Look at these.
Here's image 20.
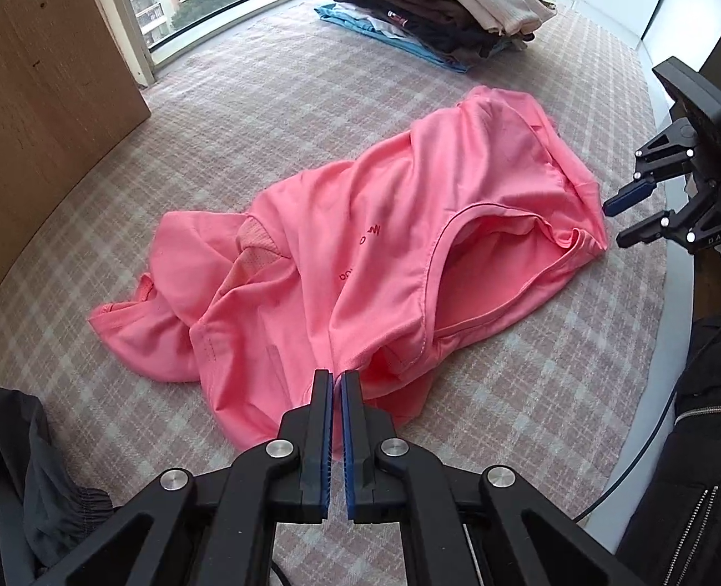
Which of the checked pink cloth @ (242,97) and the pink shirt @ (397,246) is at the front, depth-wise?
The pink shirt.
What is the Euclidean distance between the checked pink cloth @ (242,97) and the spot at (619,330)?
17.2in.
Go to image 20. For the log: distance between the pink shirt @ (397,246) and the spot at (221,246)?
4.4in.
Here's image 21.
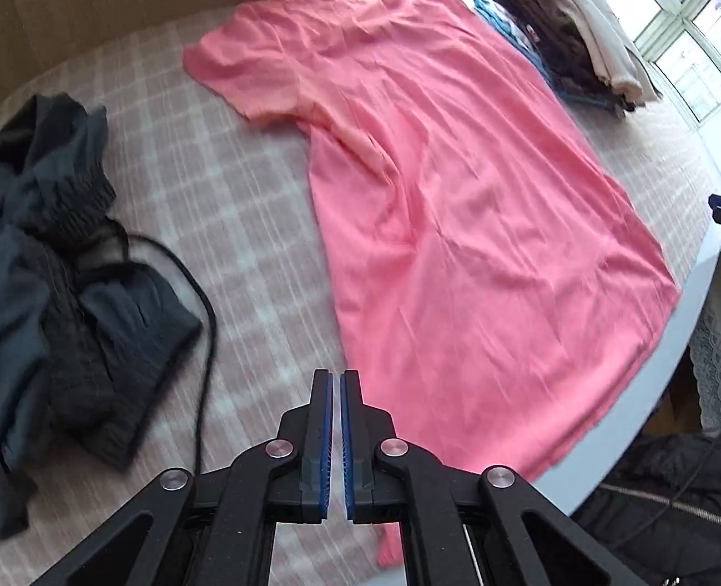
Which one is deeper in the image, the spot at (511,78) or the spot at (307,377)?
The spot at (511,78).
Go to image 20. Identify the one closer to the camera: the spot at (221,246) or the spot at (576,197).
The spot at (221,246).
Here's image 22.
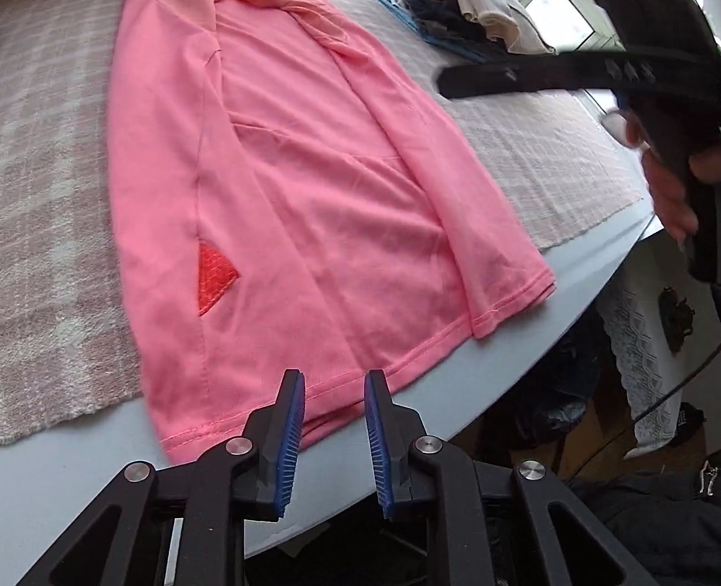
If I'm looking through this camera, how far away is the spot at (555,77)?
4.3in.
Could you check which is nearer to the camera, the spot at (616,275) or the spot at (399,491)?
The spot at (399,491).
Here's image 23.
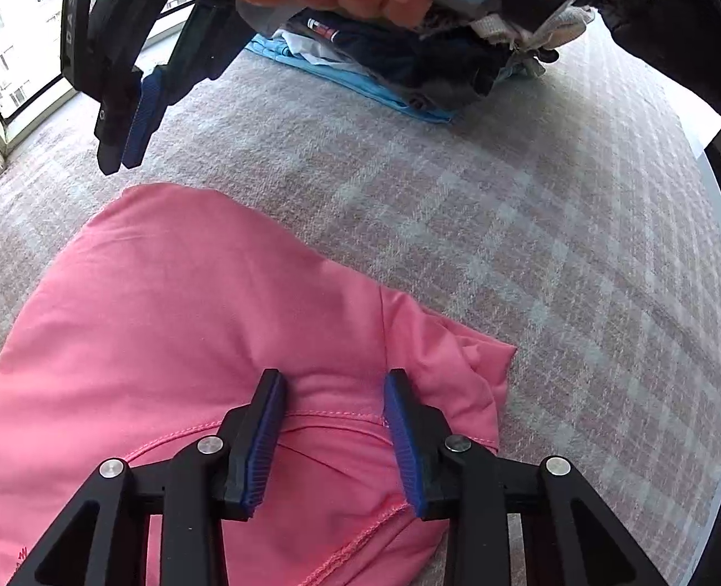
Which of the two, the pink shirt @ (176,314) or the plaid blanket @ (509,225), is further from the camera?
The plaid blanket.
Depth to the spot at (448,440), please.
3.3in.
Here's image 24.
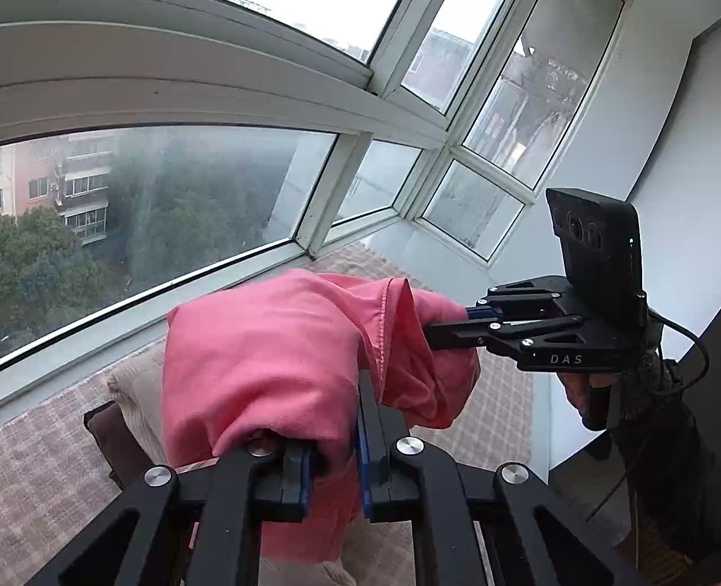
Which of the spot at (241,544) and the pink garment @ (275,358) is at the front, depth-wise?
The spot at (241,544).
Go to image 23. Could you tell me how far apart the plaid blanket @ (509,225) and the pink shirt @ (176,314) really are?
7.2in.
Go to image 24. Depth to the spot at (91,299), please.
14.6in.
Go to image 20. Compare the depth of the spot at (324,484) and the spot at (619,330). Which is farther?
The spot at (619,330).
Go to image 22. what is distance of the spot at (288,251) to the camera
5.7in.
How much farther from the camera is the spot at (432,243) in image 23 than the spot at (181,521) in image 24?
4.4in.
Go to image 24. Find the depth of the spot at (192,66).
9.0in.
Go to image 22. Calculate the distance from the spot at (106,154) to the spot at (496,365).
9.6in.
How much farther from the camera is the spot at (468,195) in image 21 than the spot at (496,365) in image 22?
3.3in.
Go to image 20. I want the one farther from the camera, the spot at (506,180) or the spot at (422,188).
The spot at (506,180).
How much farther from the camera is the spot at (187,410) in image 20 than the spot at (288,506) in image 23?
3.5in.
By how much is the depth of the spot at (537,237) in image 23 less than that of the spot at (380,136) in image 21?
3.1in.
